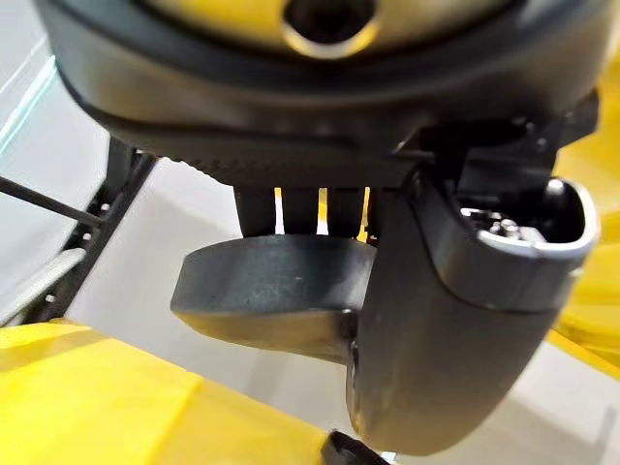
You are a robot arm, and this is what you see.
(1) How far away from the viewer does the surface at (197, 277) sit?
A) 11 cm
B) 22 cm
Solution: A) 11 cm
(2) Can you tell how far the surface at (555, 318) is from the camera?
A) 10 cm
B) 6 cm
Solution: B) 6 cm
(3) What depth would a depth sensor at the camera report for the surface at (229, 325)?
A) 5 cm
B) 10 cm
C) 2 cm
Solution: B) 10 cm
